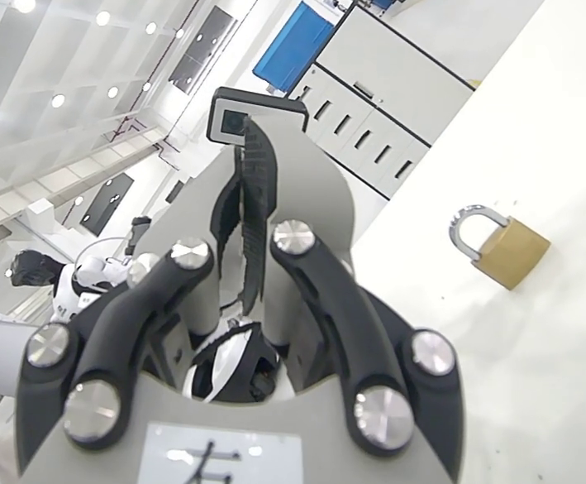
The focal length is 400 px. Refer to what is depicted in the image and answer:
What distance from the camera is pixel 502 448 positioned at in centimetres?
26.0

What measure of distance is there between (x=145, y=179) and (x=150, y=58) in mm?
1992

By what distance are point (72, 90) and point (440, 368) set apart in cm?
574.1

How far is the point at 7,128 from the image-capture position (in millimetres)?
3992

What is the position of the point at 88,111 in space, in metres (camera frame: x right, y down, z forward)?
(-3.003, -1.887, 5.298)

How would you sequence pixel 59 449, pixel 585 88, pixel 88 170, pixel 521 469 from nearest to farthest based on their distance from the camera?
pixel 59 449
pixel 521 469
pixel 585 88
pixel 88 170

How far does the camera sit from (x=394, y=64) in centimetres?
192.3

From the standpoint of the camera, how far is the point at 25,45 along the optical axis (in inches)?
130.91

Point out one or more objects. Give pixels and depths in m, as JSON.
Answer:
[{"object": "brass padlock", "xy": [507, 246], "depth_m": 0.301}]

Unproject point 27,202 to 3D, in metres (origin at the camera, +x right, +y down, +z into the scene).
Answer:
(-3.419, -0.433, 4.687)

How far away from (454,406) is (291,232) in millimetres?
42

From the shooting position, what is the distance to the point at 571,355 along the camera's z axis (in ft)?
0.819

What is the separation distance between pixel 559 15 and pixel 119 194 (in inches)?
242.47

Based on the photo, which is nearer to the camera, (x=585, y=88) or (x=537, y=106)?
(x=585, y=88)

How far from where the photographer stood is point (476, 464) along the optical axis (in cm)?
27.0

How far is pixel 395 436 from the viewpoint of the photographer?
66 mm

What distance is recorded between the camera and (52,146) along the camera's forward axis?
4.980 meters

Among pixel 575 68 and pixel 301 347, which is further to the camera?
pixel 575 68
